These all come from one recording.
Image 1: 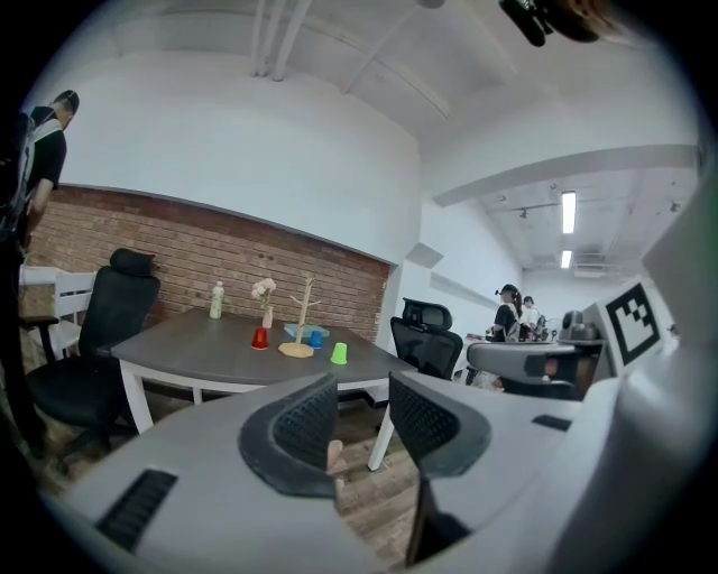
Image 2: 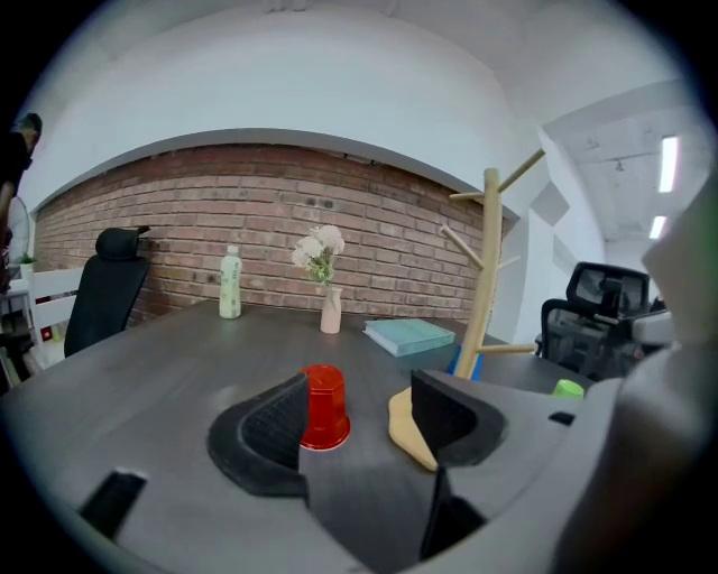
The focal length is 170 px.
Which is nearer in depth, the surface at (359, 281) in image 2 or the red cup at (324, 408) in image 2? red cup at (324, 408) in image 2
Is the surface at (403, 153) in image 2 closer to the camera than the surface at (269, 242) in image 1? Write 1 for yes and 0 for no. 1
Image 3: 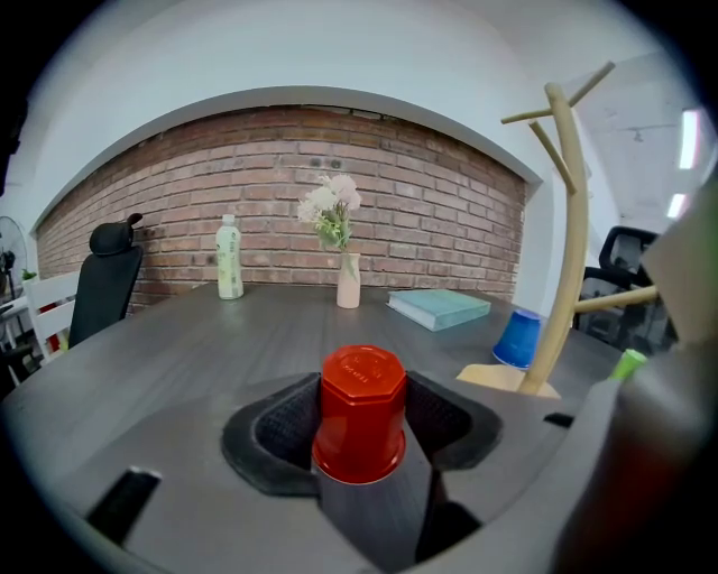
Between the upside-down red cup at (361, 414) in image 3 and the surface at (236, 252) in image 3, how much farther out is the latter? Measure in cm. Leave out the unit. 30.6
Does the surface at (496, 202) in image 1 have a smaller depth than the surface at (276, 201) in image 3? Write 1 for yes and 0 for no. 0
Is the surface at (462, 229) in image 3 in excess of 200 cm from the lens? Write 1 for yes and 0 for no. 0
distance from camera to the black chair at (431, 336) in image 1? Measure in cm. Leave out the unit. 94.7
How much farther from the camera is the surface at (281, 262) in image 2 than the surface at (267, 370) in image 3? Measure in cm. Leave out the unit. 45.9
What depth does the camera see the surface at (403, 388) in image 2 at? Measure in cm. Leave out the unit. 26.9
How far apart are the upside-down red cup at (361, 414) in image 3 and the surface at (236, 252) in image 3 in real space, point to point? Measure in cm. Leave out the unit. 46.9
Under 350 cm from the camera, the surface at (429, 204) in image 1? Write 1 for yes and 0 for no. 1
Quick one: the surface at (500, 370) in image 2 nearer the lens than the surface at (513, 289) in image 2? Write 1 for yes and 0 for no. 1
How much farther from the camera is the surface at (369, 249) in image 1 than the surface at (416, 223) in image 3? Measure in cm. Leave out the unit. 76.8
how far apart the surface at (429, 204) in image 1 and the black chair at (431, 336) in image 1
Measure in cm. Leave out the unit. 123.1
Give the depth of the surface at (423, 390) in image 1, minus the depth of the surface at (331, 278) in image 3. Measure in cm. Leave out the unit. -53.6
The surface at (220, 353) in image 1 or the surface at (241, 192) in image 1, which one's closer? surface at (220, 353) in image 1
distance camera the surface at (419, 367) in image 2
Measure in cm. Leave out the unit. 34.7
